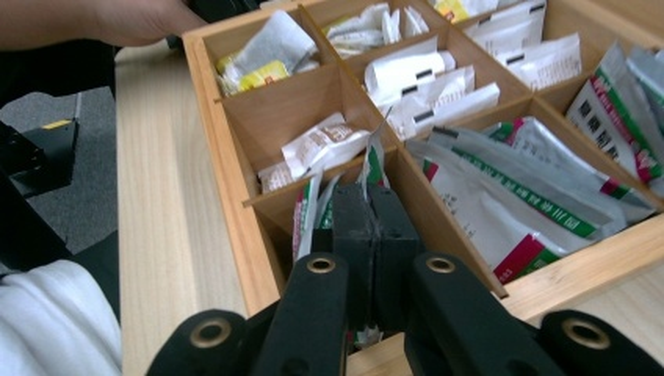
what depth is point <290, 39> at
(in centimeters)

approximately 20.8 centimetres

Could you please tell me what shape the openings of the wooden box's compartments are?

The compartment openings are rectangular.

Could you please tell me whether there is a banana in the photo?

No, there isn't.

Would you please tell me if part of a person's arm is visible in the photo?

Yes, it is.

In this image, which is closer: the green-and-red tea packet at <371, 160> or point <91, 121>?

the green-and-red tea packet at <371, 160>

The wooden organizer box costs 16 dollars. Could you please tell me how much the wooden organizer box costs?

The wooden organizer box costs 16 dollars.

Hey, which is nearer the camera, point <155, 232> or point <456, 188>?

point <456, 188>

